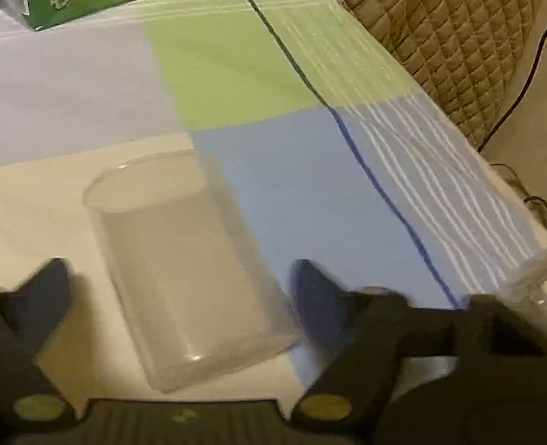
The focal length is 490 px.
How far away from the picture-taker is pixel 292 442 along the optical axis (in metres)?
0.060

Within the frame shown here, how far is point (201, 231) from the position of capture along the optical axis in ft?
0.616

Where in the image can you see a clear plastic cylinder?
(191,269)

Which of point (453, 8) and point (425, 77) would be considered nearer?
point (453, 8)

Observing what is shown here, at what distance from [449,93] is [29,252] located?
619mm

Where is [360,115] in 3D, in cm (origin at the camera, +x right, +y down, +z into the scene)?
(4.7, -5.5, 25.1)

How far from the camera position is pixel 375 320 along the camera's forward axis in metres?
0.094

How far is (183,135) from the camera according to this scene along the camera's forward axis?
0.215 meters

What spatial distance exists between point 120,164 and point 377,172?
0.387 feet

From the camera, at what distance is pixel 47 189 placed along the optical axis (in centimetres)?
18.1

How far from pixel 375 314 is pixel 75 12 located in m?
0.245

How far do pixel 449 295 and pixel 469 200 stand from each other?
59 mm

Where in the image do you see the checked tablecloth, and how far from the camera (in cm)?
(14, 102), 20.4 cm

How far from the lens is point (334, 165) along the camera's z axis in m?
0.225

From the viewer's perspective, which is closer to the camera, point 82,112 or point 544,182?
point 82,112

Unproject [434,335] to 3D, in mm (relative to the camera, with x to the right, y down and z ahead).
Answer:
(31, 22, 89)

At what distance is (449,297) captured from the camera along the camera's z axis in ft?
0.646

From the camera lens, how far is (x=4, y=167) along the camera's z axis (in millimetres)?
182

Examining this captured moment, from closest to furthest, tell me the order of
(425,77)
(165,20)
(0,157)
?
(0,157), (165,20), (425,77)
